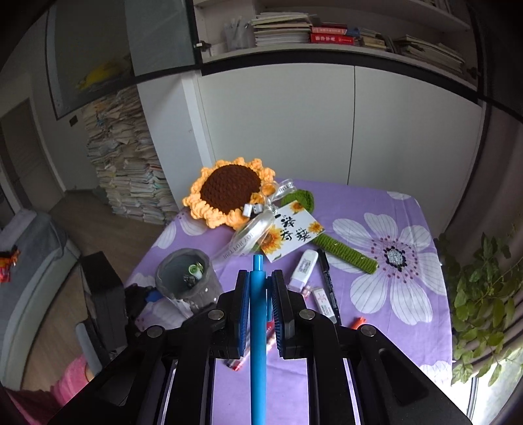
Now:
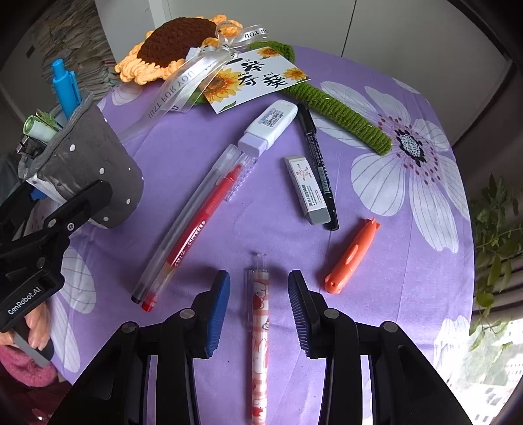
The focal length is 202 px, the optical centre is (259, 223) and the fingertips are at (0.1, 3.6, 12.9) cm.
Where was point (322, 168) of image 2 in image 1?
[332, 293]
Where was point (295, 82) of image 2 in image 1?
[315, 235]
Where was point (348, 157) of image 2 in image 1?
[349, 281]
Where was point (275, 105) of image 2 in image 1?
[305, 255]
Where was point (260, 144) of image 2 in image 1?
[300, 285]
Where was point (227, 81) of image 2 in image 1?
[274, 236]
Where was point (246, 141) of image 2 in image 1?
[292, 284]
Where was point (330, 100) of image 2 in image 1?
[337, 245]
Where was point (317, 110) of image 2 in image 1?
[330, 252]
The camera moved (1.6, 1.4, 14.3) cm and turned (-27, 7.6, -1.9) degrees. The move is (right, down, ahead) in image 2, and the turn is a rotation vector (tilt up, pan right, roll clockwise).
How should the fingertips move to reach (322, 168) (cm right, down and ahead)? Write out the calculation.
Match in image 1: (332, 293)
Lens distortion: too large to triangulate
Depth by eye ~ 15.3 cm
Right of the camera ~ 5.0 cm
Down from the camera ~ -4.5 cm
Offset = (right, down, depth) - fingertips = (5.0, -4.5, 15.3) - (0.1, 3.6, 12.9) = (4.9, -8.1, 2.4) cm
Between the fingers? no
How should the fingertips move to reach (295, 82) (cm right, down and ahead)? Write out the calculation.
Match in image 1: (315, 235)
Lens distortion: too large to triangulate
Depth by eye ~ 16.9 cm
Right of the camera ~ 3.6 cm
Down from the camera ~ -14.5 cm
Offset = (right, down, depth) - fingertips = (3.6, -14.5, 16.9) - (0.1, 3.6, 12.9) = (3.5, -18.1, 4.0) cm
Between the fingers? no
